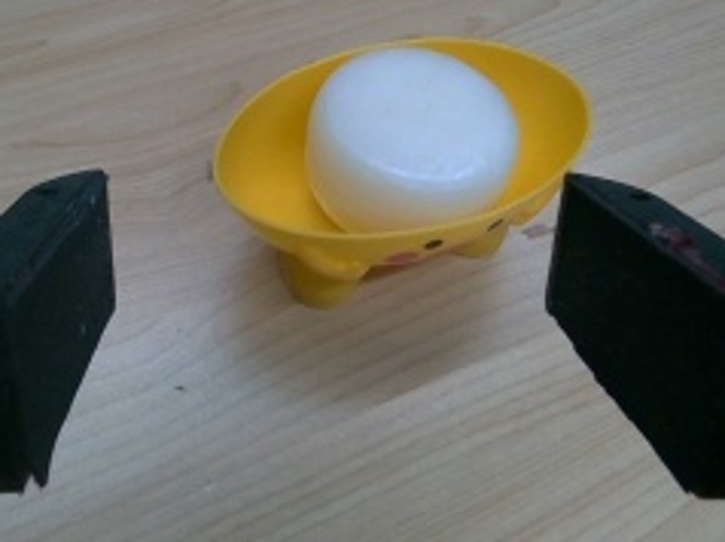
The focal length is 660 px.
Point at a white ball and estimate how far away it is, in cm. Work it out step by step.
Pixel: (412, 129)
Edges: (309, 140), (516, 140)
Size in pixels = 516 − 309 = 207 px
Actual size ≈ 6.3 cm
Distance from the camera = focal length × actual size / size in pixels = 660 × 6.3 / 207 = 20.1 cm
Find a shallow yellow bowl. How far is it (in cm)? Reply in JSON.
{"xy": [260, 175], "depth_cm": 21.8}
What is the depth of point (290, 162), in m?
0.23
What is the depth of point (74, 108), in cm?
28.4
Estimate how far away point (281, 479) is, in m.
0.20
